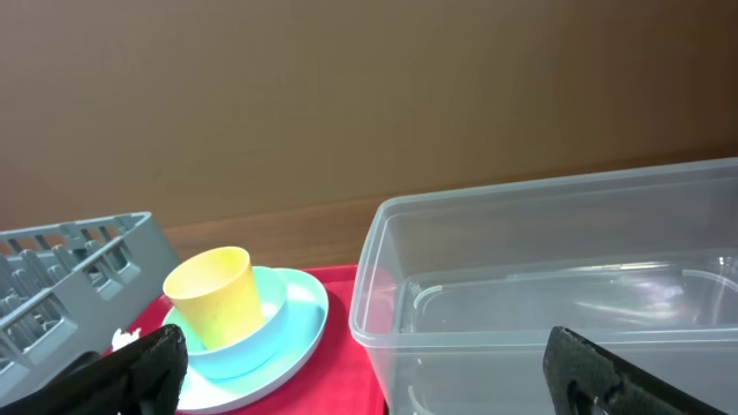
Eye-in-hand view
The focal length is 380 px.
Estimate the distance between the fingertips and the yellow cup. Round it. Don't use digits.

nine inches

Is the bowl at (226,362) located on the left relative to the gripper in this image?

yes

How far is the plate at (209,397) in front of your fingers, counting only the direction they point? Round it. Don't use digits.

five inches

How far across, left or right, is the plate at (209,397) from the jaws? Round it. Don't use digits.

left by five inches

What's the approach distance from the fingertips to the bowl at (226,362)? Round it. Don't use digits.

six inches

